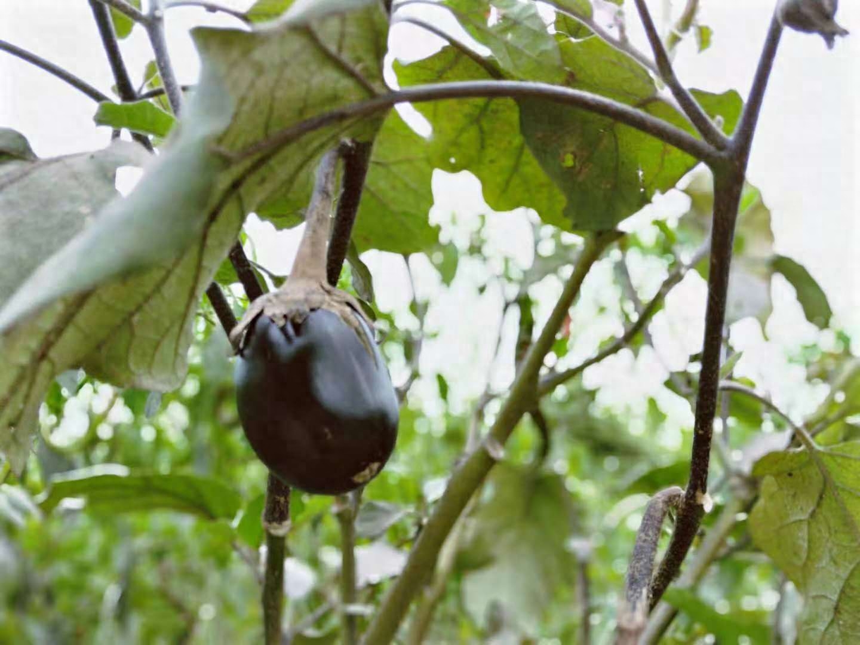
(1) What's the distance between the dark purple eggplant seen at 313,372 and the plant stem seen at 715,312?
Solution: 7.6 inches
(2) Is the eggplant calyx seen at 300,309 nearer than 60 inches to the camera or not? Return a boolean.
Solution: true
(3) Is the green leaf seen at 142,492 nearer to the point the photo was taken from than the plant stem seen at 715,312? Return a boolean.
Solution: false
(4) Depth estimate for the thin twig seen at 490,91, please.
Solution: 25.9 inches
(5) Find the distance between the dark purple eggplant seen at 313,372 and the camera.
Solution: 27.6 inches
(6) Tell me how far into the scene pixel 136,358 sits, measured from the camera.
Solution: 27.7 inches
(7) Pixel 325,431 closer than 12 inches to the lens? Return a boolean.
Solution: false
